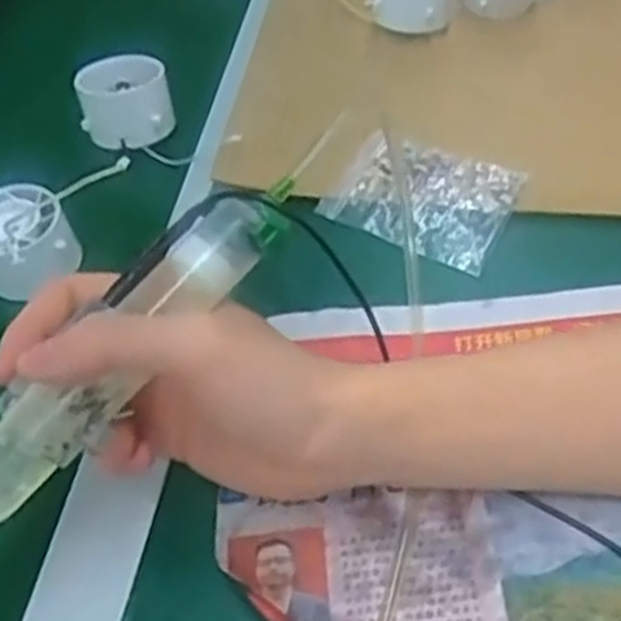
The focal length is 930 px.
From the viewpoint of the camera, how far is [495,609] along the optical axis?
36.2 centimetres

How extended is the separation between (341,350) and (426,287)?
5.7cm

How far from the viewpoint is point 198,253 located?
0.355 meters

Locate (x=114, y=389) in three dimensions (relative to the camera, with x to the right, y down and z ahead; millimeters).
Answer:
(-69, 28, 345)

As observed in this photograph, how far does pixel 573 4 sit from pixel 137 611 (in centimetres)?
47.1

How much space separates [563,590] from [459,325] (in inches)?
5.45

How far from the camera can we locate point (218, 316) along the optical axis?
1.139 ft

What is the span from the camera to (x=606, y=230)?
47.4 cm

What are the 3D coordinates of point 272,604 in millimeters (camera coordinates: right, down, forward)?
(-14, 114, 365)

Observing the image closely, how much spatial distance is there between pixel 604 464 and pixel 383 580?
100 mm

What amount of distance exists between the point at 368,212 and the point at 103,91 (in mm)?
175

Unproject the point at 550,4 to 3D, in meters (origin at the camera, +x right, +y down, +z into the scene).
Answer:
(0.159, -0.203, 0.601)

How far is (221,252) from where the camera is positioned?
35.3 cm

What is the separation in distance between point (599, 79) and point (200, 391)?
498mm

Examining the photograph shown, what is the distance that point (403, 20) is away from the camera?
0.576m

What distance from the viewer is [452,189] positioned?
498mm

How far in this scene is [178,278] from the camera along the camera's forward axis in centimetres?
35.4

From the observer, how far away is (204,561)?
0.389m
